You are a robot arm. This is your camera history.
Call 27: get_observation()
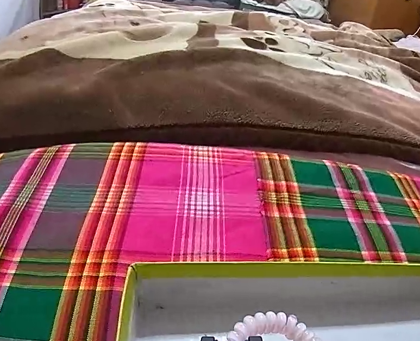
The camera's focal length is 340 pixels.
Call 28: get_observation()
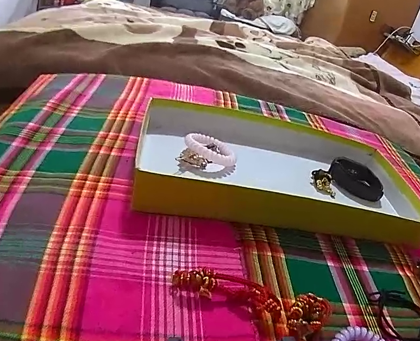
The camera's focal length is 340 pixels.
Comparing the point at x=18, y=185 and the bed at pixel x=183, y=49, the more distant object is the bed at pixel x=183, y=49.
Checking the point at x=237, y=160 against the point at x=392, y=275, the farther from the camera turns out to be the point at x=237, y=160.
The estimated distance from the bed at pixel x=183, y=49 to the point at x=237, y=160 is 668 millimetres.
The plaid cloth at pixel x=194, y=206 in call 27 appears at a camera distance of 234 millimetres.
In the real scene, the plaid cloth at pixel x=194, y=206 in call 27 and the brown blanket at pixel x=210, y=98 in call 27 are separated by 385 millimetres, point to point.
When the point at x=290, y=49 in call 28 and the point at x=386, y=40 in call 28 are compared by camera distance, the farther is the point at x=386, y=40 in call 28.
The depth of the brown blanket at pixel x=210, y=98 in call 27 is 586 millimetres.
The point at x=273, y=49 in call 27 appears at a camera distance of 881 millimetres.
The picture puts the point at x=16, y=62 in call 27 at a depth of 573 millimetres.
